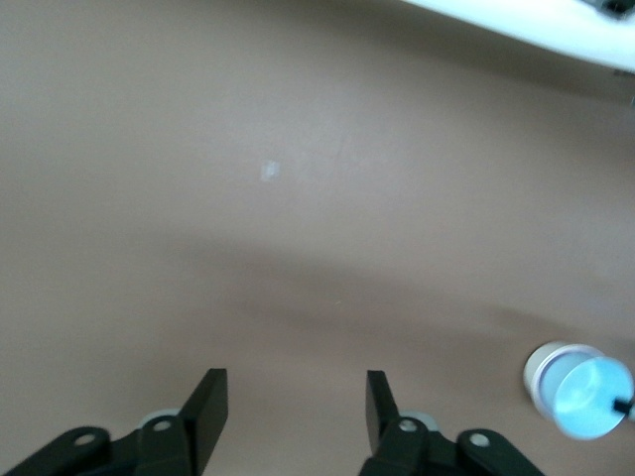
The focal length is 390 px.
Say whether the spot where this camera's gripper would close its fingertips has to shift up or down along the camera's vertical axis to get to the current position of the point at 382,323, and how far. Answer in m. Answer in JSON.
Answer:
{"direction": "down", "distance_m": 0.064}

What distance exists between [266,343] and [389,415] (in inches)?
19.50

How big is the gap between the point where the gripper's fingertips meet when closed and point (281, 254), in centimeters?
41.6

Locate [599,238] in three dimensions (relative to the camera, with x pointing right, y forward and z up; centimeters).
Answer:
(42.9, 58.6, 0.6)

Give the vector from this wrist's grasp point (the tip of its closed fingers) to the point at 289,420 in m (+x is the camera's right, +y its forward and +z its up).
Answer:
(-0.040, 0.448, -0.224)

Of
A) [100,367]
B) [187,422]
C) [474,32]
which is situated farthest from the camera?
[100,367]

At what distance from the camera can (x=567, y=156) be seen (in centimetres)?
56.8

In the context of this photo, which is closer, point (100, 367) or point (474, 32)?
point (474, 32)

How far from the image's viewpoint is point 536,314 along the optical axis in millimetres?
600

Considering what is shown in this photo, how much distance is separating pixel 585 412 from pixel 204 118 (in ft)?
2.312

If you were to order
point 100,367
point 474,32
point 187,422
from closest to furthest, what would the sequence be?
1. point 187,422
2. point 474,32
3. point 100,367

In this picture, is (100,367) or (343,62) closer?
(343,62)

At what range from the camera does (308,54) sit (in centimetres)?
53.8

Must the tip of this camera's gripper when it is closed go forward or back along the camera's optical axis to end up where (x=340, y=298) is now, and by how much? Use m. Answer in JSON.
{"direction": "forward", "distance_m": 0.424}

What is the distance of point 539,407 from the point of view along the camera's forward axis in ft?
1.900

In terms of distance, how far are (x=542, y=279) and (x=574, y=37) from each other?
0.358 metres

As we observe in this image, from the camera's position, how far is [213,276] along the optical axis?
1.893ft

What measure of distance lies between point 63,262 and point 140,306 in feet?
0.428

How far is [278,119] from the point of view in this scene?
0.549 meters

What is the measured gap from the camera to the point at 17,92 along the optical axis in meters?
0.534

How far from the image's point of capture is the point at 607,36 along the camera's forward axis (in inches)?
21.87

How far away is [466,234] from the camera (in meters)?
0.580

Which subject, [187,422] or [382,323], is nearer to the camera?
[187,422]

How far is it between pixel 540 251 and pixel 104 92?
68.1cm

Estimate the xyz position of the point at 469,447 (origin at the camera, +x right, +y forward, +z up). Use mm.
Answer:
(40, 101, -55)

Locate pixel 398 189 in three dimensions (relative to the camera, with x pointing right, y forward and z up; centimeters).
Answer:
(11.5, 56.8, 7.7)

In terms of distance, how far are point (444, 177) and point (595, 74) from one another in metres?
0.261
